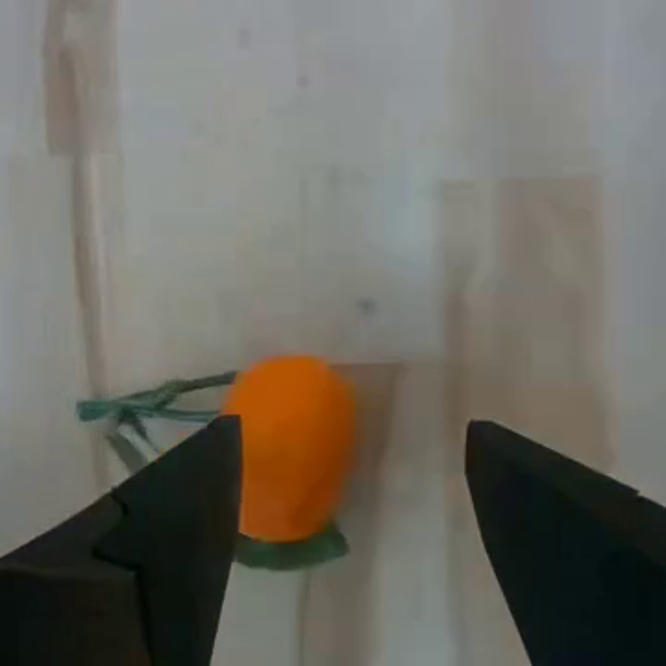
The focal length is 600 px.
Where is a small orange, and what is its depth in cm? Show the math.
Location: (289, 398)
Endpoints: (284, 358), (304, 538)
Span in pixels = √((304 − 284)² + (538 − 358)²) = 181 px
True span ≈ 4.2 cm
Depth = focal length × true span / span in pixels = 600 × 4.2 / 181 = 13.9 cm
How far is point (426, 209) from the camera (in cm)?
16.3
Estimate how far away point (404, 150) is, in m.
0.163
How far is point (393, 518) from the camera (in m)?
0.166
